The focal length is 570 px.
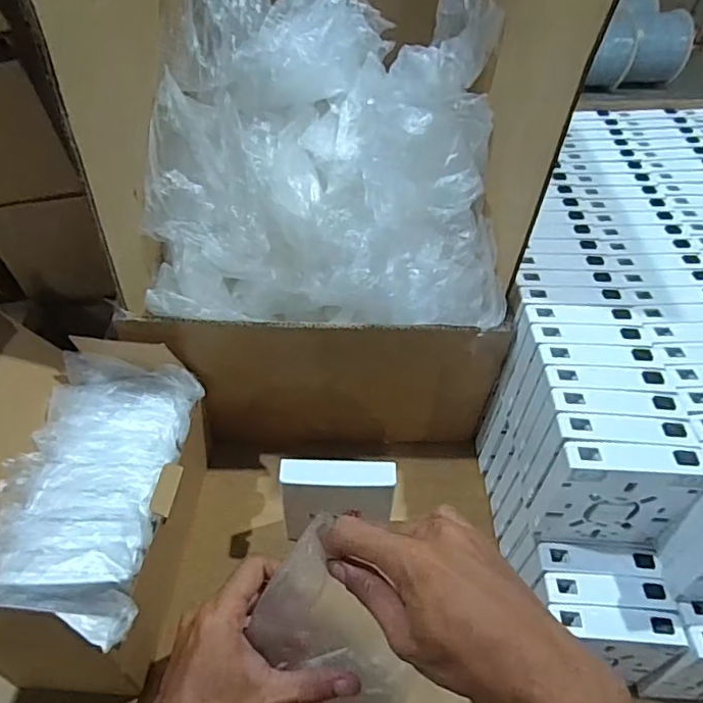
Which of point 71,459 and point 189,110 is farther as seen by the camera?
point 189,110

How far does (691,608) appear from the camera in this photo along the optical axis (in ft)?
1.202

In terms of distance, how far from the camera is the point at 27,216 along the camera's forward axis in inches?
18.04

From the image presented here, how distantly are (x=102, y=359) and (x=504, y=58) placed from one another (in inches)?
17.35

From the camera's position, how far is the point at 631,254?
1.624ft

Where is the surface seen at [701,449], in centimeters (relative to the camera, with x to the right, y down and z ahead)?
(21.5, 6.1, 35.2)

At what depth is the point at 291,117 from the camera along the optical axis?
51.7cm

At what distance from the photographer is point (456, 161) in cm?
47.7

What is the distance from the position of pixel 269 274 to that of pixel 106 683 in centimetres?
31.8

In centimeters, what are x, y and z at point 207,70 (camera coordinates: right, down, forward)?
(-11.7, -22.5, 47.7)

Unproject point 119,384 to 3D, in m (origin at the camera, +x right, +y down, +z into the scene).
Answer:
(-0.181, 0.026, 0.445)

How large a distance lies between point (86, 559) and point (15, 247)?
264 millimetres

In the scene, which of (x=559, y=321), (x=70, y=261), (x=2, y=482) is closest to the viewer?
(x=2, y=482)

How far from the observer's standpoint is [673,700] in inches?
16.01

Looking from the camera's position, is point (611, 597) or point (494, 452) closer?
point (611, 597)

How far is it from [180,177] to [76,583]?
30.9 centimetres

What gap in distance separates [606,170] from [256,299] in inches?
14.66

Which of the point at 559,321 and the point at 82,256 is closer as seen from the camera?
the point at 559,321

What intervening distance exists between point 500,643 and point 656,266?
35.3cm

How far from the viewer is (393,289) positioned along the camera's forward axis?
1.596ft

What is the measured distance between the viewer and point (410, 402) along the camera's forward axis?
20.01 inches

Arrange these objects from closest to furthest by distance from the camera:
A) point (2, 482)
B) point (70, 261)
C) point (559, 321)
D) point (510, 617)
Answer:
point (510, 617) → point (2, 482) → point (559, 321) → point (70, 261)

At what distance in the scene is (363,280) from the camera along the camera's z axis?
18.99 inches
